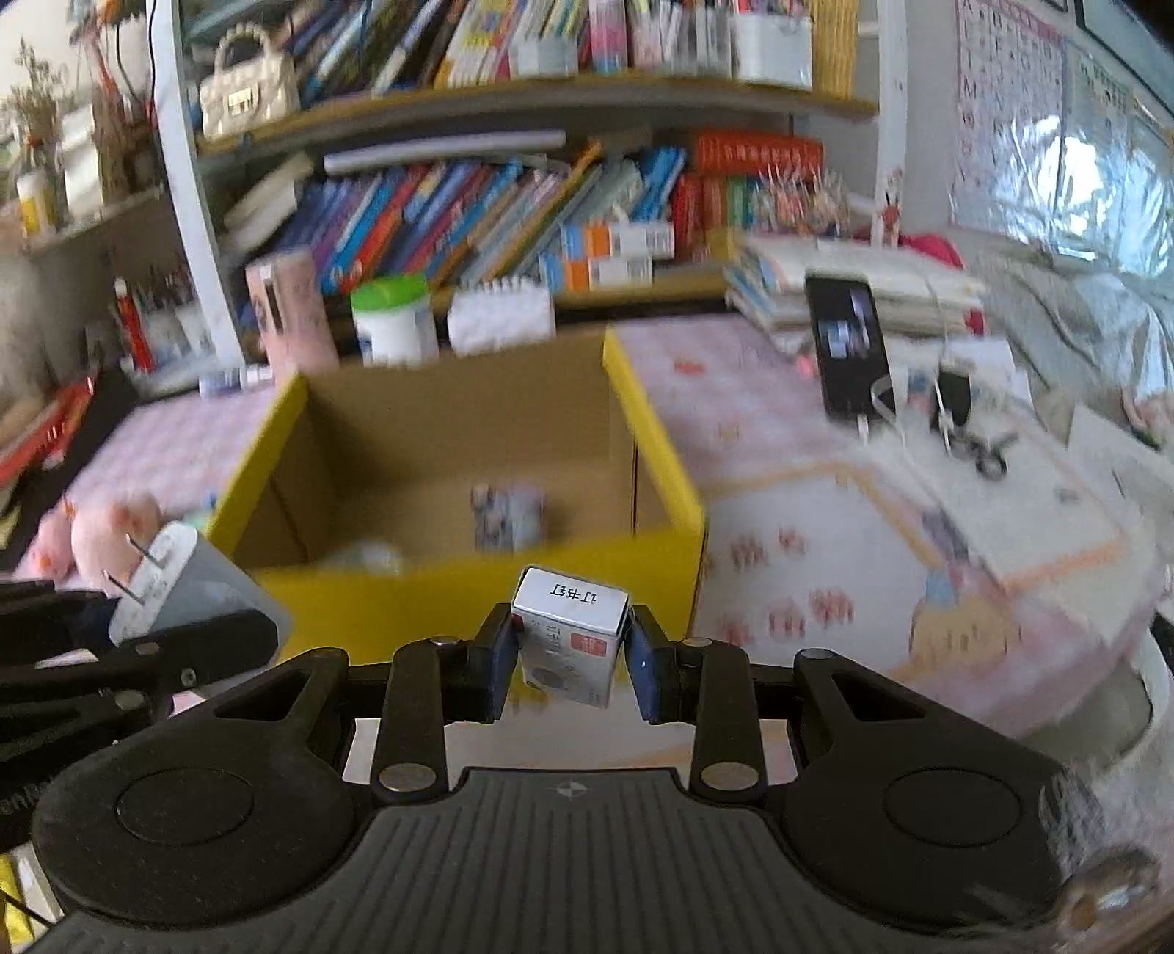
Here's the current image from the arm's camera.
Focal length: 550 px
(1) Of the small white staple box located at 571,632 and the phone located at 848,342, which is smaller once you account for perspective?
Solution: the small white staple box
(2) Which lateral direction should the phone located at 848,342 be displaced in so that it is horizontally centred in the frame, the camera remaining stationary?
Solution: left
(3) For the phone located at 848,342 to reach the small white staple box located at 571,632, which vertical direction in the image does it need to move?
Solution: down
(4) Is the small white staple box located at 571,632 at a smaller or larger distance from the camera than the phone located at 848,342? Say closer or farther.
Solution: closer
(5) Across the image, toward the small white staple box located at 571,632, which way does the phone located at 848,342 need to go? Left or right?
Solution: left
